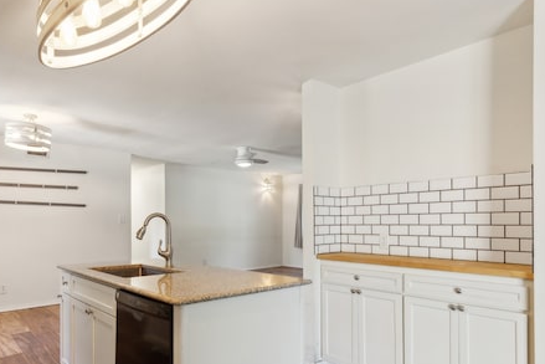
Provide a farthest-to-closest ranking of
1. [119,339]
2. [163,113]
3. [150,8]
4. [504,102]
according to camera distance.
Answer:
[163,113], [504,102], [119,339], [150,8]

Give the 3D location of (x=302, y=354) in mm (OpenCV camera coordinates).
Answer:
(158, 924, 1930)

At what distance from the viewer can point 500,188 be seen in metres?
2.36

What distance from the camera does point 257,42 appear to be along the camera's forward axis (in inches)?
98.3

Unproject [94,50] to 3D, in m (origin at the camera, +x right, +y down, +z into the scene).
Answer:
(-0.73, -0.53, 1.55)

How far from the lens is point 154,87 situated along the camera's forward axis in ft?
10.7

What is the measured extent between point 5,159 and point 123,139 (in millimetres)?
1533

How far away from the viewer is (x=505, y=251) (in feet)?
7.54

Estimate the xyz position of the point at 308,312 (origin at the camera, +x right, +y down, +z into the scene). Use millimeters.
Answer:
(283, 1040, 2897)

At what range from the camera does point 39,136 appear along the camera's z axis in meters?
3.58

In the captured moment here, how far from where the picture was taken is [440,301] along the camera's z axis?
221cm

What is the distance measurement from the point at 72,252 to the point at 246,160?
2893 mm

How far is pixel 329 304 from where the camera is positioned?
9.19ft

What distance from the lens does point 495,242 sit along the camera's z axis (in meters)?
2.35

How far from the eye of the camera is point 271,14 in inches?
85.0

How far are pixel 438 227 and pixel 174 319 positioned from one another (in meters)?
1.95

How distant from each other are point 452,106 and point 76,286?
2.84 m

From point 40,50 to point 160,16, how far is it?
443 millimetres

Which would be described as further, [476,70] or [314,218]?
[314,218]

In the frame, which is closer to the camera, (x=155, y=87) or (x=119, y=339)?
(x=119, y=339)

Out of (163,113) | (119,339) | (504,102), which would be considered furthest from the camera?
(163,113)

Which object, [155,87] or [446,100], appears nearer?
[446,100]

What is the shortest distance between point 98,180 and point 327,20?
4.65m
